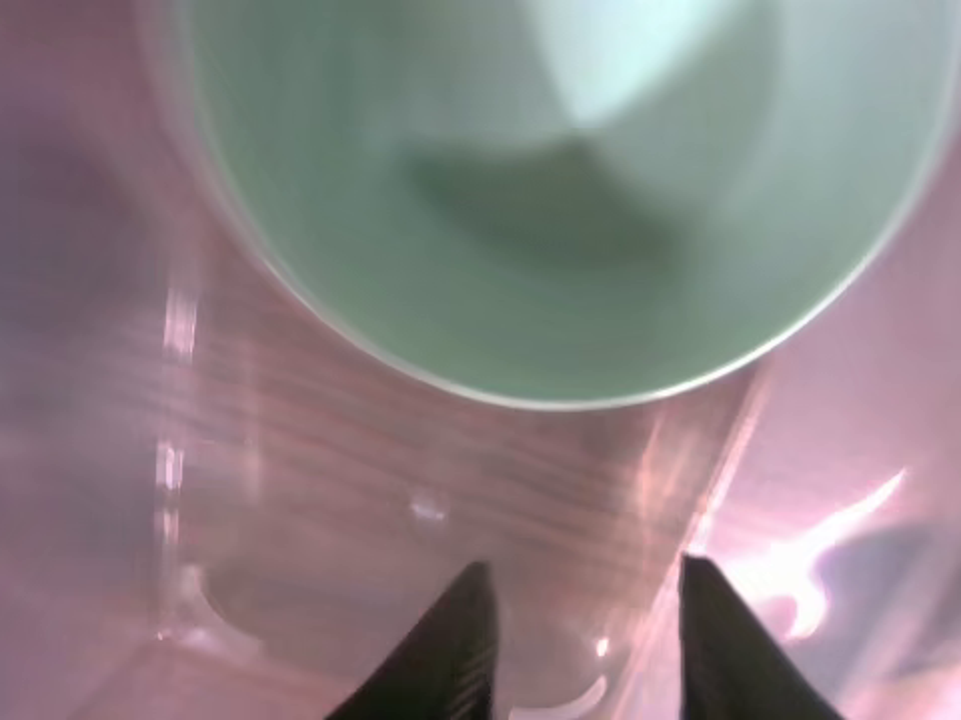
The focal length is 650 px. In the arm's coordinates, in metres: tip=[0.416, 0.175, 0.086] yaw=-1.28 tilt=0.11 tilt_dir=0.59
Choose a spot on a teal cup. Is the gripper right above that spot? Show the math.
Teal cup: at (567, 191)
Where the gripper would land: (585, 372)
Offset right in the image ≈ -0.005 m
Offset up in the image ≈ 0.050 m
Image right, in the arm's axes = (cos(yaw), sin(yaw)) = (cos(-1.28), sin(-1.28)) = (0.287, -0.958)
Image up, in the arm's axes = (-sin(yaw), cos(yaw)) = (0.958, 0.287)
Move = offset right × image right + offset up × image up = -0.005 × (0.287, -0.958) + 0.050 × (0.958, 0.287) = (0.046, 0.019) m
Goal = tip + move = (0.416, 0.175) + (0.046, 0.019) = (0.462, 0.194) m
Distance to move = √(0.046² + 0.019²) = 0.050 m
Lined up (within 0.02 m)? 0.050 ≥ 0.02, so no
